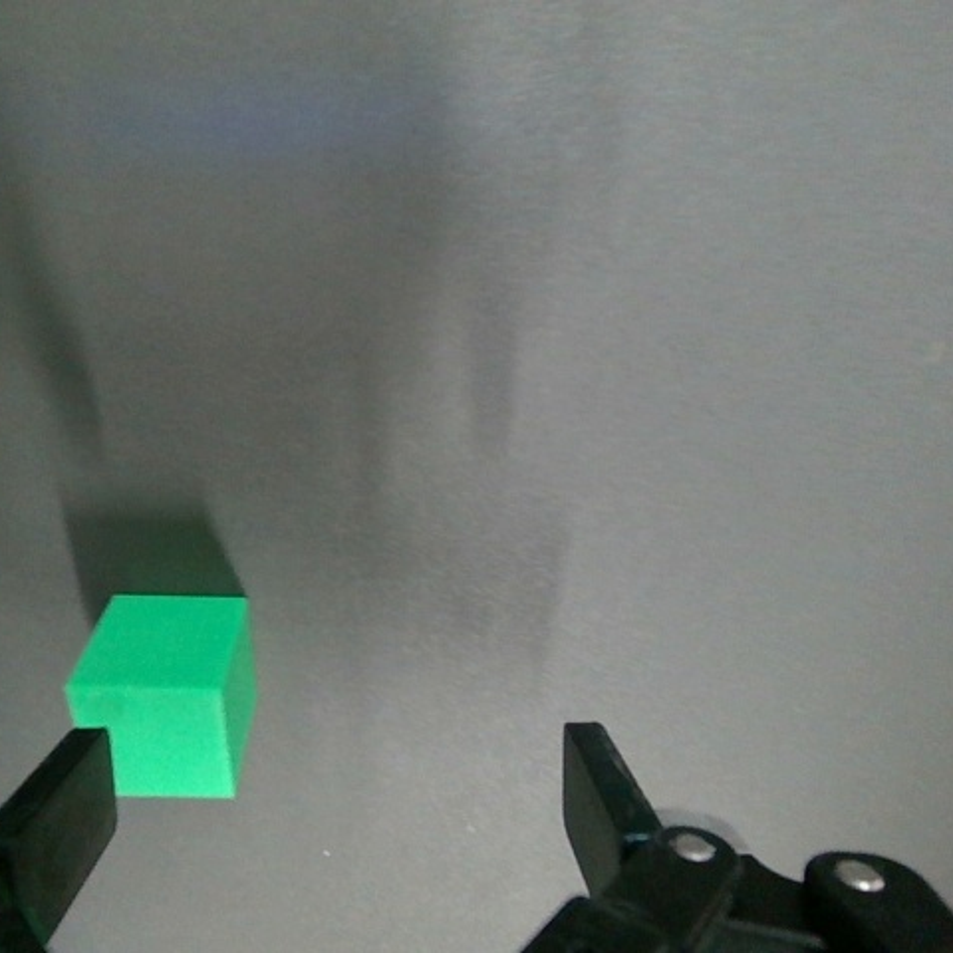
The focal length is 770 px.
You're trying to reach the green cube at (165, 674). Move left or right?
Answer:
left
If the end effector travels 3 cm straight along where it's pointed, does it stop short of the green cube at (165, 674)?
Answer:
no
